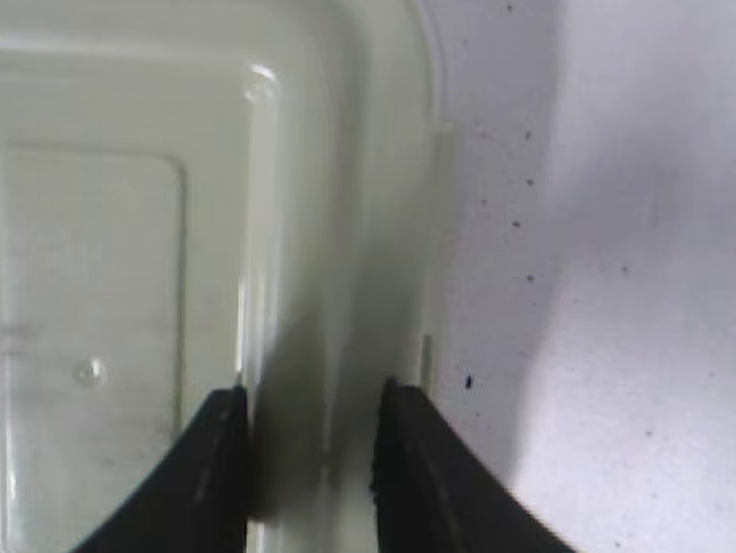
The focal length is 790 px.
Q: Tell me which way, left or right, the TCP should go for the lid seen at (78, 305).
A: left
